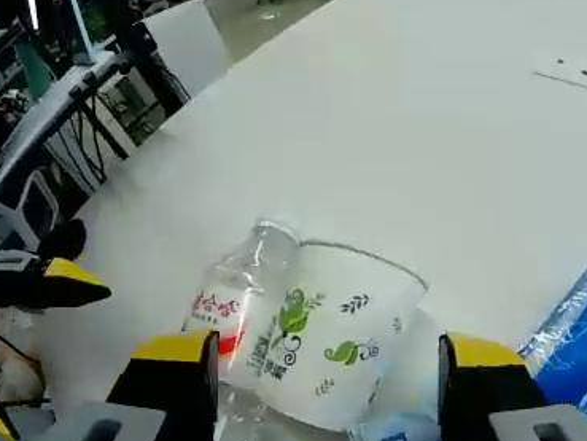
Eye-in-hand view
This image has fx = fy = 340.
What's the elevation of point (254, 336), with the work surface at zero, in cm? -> 5.0 cm
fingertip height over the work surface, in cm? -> 6.2 cm
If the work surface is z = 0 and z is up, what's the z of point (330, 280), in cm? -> 6.4 cm
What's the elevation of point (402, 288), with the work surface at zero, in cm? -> 5.1 cm
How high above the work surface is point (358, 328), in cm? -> 5.5 cm
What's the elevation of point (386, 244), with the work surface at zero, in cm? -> 0.0 cm
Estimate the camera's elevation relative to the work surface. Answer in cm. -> 18.9 cm
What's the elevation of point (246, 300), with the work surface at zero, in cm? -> 5.3 cm
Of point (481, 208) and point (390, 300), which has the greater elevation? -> point (390, 300)
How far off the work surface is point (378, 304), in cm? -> 5.5 cm
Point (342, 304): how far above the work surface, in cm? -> 6.1 cm
